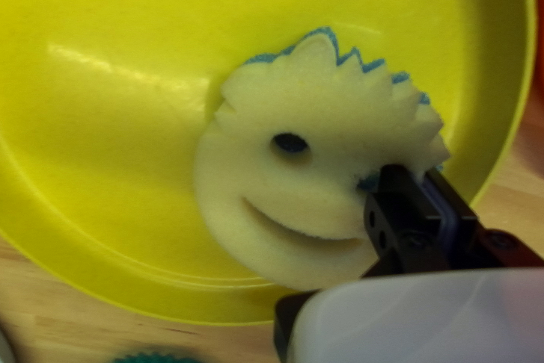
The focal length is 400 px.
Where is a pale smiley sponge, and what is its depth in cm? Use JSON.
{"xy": [314, 103], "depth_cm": 14.0}
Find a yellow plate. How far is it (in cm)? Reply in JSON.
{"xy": [73, 164], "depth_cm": 20.1}
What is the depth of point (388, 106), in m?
0.135
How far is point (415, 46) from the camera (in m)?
0.174
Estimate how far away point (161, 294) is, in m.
0.236
